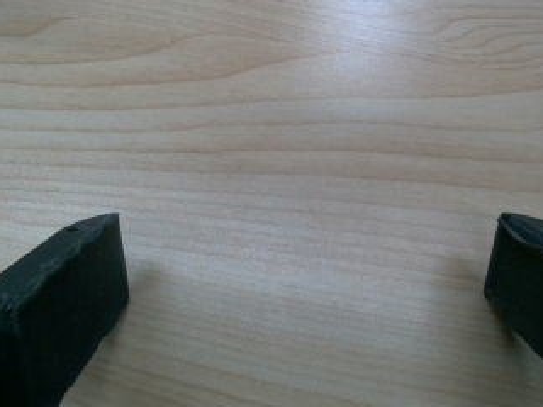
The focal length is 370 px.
I need the actual distance from the spot at (229, 351) to the spot at (296, 382), not the on-screen one. In inches, please.
0.7 inches.
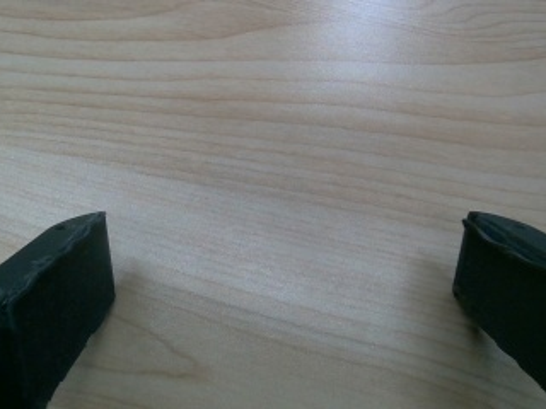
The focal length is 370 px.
I need the actual distance from the spot at (418, 169) to the spot at (369, 331), not the on-screen one.
(A) 2.1 inches
(B) 4.0 inches
(C) 1.1 inches
(D) 0.6 inches
A
